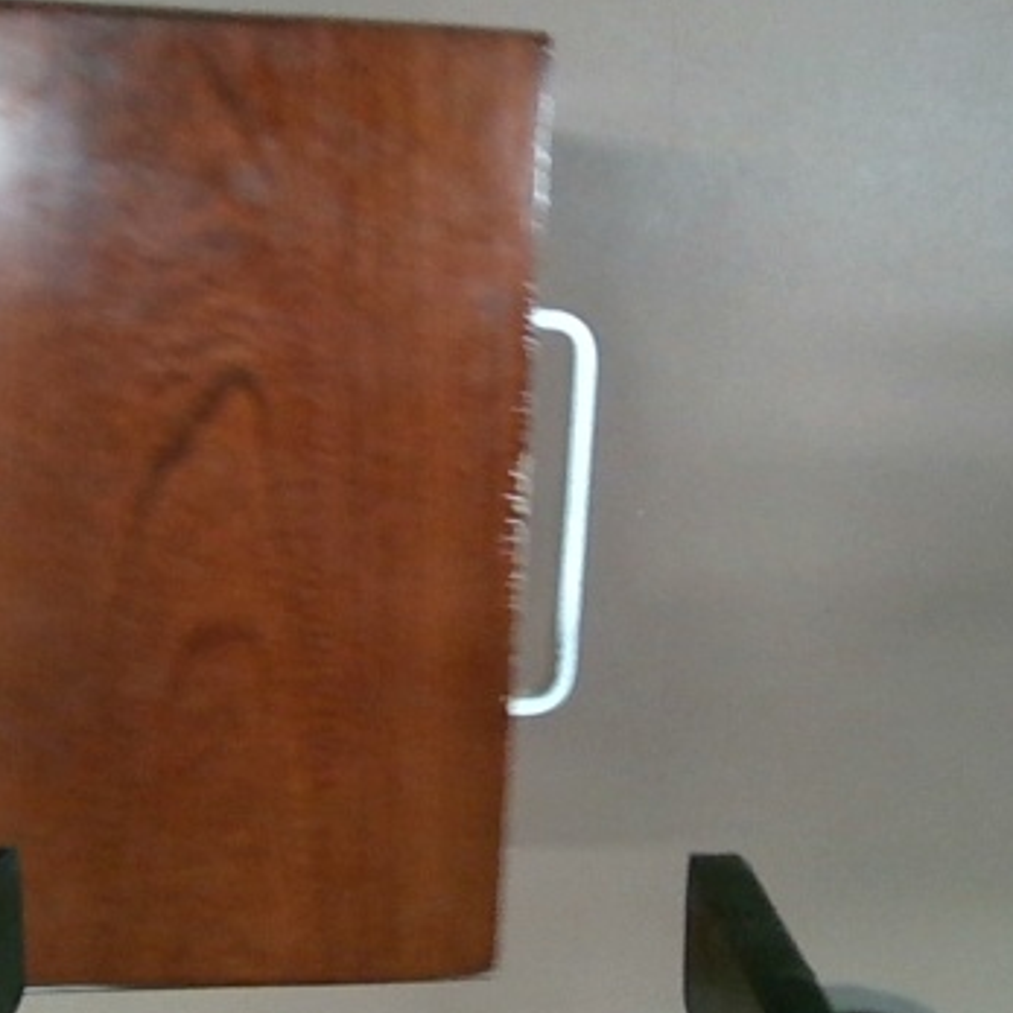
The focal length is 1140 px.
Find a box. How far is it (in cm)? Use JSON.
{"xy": [141, 477], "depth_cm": 38.3}
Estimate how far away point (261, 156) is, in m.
0.368
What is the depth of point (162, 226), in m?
0.369
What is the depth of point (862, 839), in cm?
67.1
